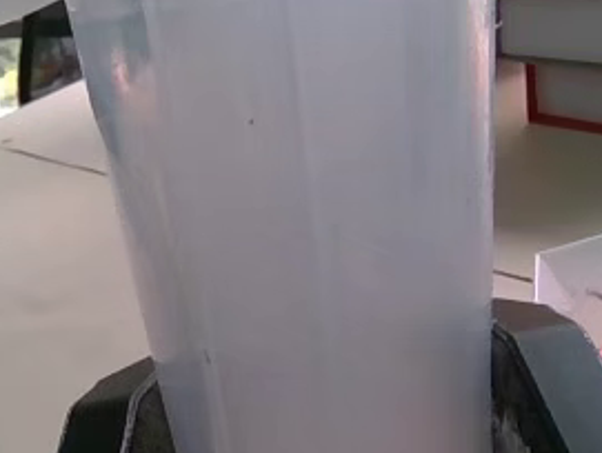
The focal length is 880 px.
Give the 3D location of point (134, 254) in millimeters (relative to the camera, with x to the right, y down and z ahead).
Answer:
(-16, 3, 84)

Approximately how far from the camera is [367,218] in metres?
0.07

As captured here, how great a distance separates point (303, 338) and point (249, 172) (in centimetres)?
1.5

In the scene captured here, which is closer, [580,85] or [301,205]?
[301,205]

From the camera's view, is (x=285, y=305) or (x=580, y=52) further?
(x=580, y=52)

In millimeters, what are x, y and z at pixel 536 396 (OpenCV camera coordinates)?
(19, 14, 72)

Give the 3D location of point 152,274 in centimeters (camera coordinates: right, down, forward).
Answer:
(-1.4, 0.5, 8.2)

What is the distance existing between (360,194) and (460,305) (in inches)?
0.58

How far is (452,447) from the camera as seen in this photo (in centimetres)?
8.3

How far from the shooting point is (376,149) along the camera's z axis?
74 millimetres

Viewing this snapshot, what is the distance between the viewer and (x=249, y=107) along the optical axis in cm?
7.2

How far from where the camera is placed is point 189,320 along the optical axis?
8.0cm

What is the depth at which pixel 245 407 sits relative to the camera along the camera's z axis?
8.0 centimetres

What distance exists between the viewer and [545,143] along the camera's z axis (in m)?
0.44

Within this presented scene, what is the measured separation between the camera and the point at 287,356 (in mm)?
77

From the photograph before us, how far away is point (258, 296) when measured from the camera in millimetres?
77

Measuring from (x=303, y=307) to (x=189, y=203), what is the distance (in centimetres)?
1.3

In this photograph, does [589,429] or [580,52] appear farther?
[580,52]

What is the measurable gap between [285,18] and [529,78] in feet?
1.33
